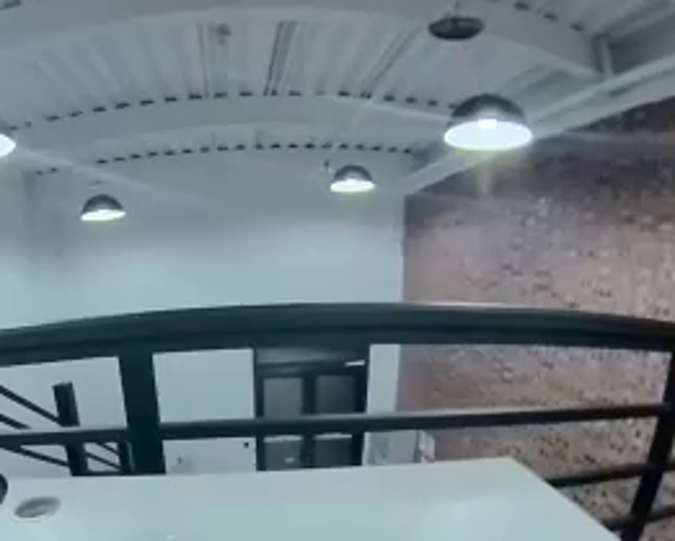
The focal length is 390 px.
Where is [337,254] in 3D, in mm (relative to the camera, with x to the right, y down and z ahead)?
(2, -224, 5979)

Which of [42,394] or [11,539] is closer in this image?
[11,539]

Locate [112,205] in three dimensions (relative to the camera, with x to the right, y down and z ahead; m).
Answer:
(-2.436, -0.882, 4.130)

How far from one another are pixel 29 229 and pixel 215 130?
2.868 metres

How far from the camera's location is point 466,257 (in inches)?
200.08

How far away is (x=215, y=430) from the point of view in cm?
68.8

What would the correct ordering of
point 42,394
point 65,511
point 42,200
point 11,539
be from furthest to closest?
point 42,200 > point 42,394 > point 65,511 > point 11,539

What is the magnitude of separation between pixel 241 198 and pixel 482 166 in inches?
117.67

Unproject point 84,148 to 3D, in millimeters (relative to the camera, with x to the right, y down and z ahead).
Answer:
(-2826, -1662, 4234)

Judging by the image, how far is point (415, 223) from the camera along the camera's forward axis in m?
6.448

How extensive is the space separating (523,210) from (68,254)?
539.4cm

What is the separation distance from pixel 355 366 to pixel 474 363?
1.855 metres

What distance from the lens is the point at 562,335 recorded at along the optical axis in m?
0.869

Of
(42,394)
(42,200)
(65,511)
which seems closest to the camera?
(65,511)

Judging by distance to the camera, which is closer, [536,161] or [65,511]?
[65,511]

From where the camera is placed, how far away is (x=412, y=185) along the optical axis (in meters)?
6.282

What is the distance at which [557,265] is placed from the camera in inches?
145.16

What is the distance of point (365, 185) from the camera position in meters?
4.993

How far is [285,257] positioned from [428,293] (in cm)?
205.2

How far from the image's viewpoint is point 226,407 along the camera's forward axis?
5.028 m

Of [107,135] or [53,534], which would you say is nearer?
[53,534]

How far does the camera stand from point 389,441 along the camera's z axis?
5384 millimetres

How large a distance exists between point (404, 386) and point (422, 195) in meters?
2.895
